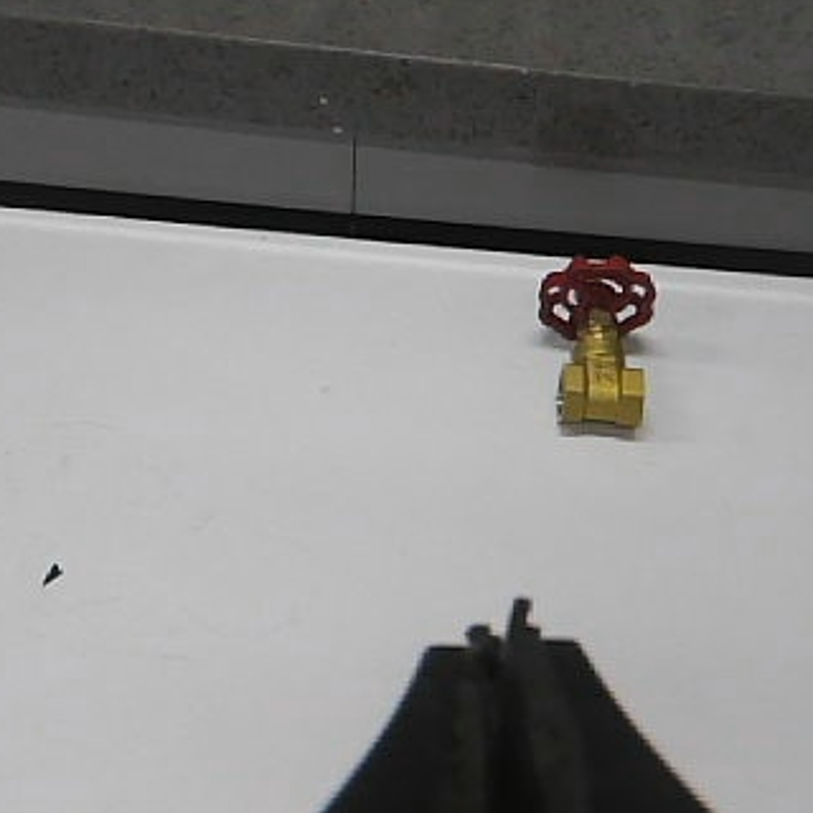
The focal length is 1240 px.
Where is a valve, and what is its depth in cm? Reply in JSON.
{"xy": [590, 303], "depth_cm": 54.3}
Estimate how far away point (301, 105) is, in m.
0.562
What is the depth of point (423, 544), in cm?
46.4
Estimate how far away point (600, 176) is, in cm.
58.8
